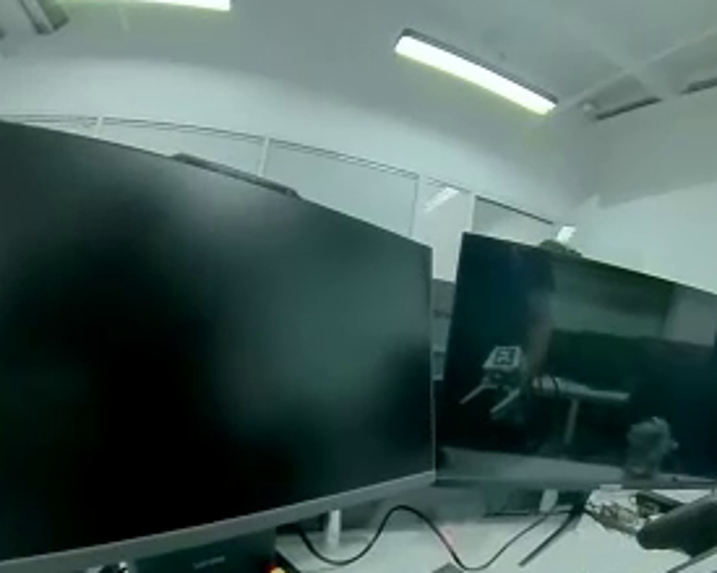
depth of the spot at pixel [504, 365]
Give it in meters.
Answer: approximately 0.52 m
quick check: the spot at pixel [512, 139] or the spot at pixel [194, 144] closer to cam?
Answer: the spot at pixel [194, 144]
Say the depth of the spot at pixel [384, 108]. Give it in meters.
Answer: approximately 3.26 m
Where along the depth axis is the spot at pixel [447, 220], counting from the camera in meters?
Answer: approximately 3.34 m
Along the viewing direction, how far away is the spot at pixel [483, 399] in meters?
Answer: approximately 0.51 m
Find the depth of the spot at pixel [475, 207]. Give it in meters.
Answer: approximately 3.44 m
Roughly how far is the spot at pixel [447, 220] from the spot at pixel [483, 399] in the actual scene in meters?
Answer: approximately 2.97 m
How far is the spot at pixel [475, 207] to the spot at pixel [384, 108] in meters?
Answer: approximately 1.12 m
